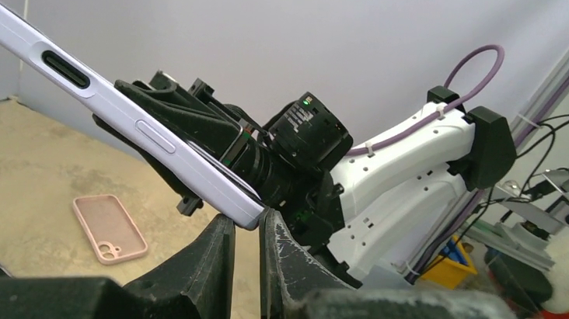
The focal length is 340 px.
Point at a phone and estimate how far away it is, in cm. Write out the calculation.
Position in the image: (211, 180)
Edge pixels: (94, 113), (114, 87)
Size in the image = √((114 − 94)² + (113 − 87)²) = 33 px
True size ≈ 1.2 cm
Distance from the camera = focal length × true size ÷ size in the image = 340 × 1.2 ÷ 33 = 12.4 cm
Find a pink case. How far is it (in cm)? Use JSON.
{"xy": [113, 234], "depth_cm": 54.1}
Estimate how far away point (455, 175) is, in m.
0.421
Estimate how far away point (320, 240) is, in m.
0.344
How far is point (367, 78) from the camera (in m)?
0.648
